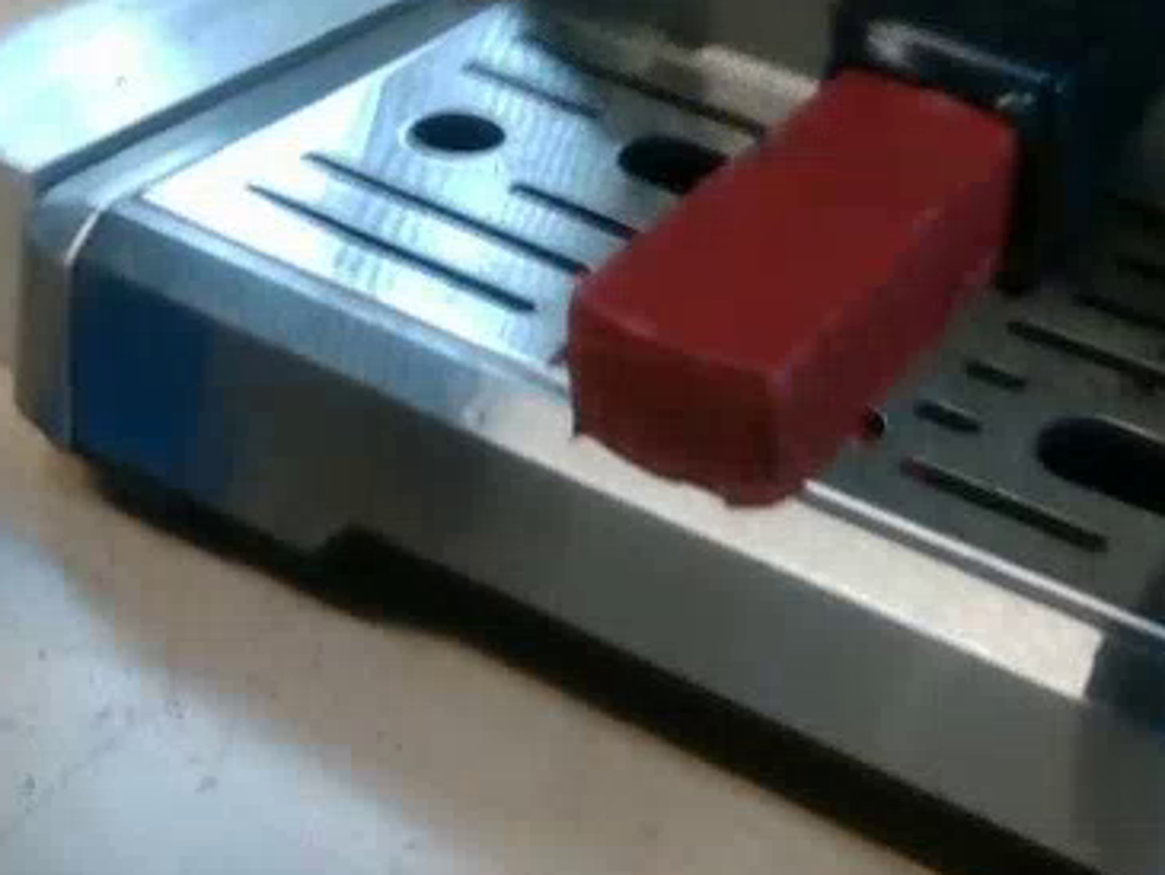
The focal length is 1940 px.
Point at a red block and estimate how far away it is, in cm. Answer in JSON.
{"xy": [742, 340], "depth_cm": 16.9}
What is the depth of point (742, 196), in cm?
18.7
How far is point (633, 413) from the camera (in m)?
0.17
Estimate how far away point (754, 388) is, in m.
0.17
